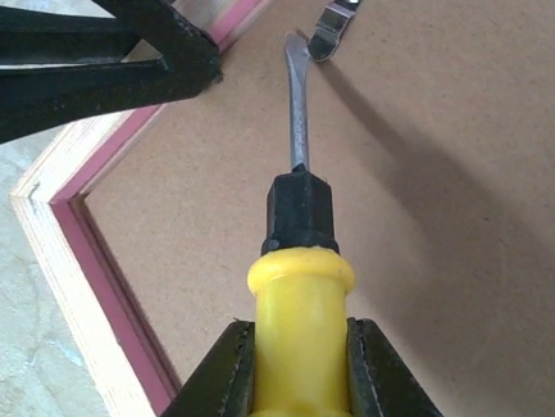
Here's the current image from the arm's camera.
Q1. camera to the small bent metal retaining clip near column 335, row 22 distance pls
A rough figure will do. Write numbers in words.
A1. five inches

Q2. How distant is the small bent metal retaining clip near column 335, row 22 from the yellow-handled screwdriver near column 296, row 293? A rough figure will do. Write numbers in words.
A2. three inches

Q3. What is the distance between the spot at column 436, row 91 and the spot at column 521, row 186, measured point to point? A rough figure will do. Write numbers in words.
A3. one inch

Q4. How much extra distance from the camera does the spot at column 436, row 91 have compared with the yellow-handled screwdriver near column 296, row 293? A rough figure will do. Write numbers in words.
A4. one inch

